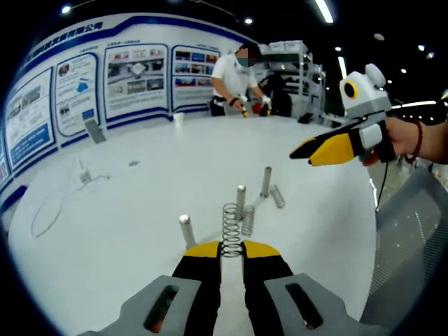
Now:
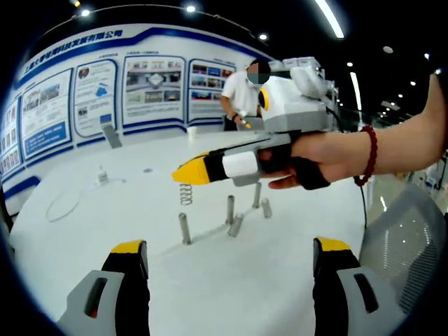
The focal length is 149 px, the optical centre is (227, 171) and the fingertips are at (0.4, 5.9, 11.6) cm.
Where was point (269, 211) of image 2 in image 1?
[281, 200]
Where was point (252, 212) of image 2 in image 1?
[262, 203]
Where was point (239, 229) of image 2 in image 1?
[252, 224]
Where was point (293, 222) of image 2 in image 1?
[308, 210]
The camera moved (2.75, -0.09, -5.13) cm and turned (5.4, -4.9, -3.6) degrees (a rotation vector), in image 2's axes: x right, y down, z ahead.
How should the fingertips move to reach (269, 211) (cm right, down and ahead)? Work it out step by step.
In image 1: (281, 200)
Lens distortion: small
Without the rotation = (281, 200) rotated by (-5.4, 4.9, 3.6) degrees = (295, 220)
Parallax in x = 295 − 269 = 26 px
Pixels from centre = 295 − 227 = 68 px
Depth = (focal length × move right − pixels from centre × move ahead) ÷ parallax = (149 × 2.75 − 68 × (-5.13)) ÷ 26 = (409.75 − (-348.84)) ÷ 26 = 758.59 ÷ 26 = 29.2 cm
Right of the camera ≈ 8.6 cm
Down from the camera ≈ 8.3 cm
Offset = (right, down, depth) − fingertips = (8.6, 8.3, 29.2) − (0.4, 5.9, 11.6) = (8.2, 2.4, 17.6) cm
Would closing now pinch that exact spot? no
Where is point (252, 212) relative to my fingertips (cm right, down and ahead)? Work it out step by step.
In image 1: (262, 203)
Lens distortion: small
Without the rotation = (262, 203) rotated by (-5.4, 4.9, 3.6) degrees = (274, 222)
Parallax in x = 274 − 252 = 22 px
Pixels from centre = 274 − 227 = 47 px
Depth = (focal length × move right − pixels from centre × move ahead) ÷ parallax = (149 × 2.75 − 47 × (-5.13)) ÷ 22 = (409.75 − (-241.11)) ÷ 22 = 650.86 ÷ 22 = 29.6 cm
Right of the camera ≈ 5.1 cm
Down from the camera ≈ 8.4 cm
Offset = (right, down, depth) − fingertips = (5.1, 8.4, 29.6) − (0.4, 5.9, 11.6) = (4.7, 2.5, 18.0) cm
Would closing now pinch that exact spot? no
